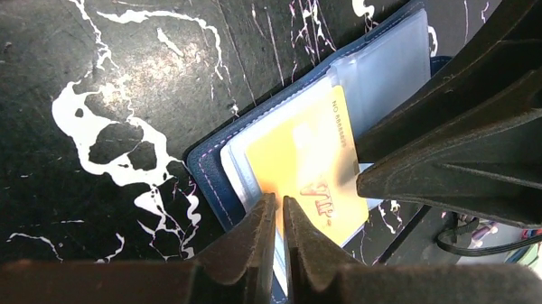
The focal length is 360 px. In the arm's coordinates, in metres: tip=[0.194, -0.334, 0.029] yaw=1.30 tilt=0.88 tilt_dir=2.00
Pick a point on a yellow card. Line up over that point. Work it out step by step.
Yellow card: at (303, 161)
Where the gripper would land: (278, 203)
Offset right in the image ≈ 0.017 m
Offset up in the image ≈ 0.014 m
Image right, in the arm's axes = (cos(yaw), sin(yaw)) = (cos(1.30), sin(1.30)) = (0.267, 0.964)
Image up, in the arm's axes = (-sin(yaw), cos(yaw)) = (-0.964, 0.267)
Move = offset right * image right + offset up * image up = 0.017 * (0.267, 0.964) + 0.014 * (-0.964, 0.267) = (-0.009, 0.020) m
Target = tip + move = (0.194, -0.334) + (-0.009, 0.020) = (0.185, -0.314) m
Distance to move = sqrt((-0.009)^2 + 0.020^2) = 0.022 m
Already lined up (within 0.02 m)? 0.022 >= 0.02, so no
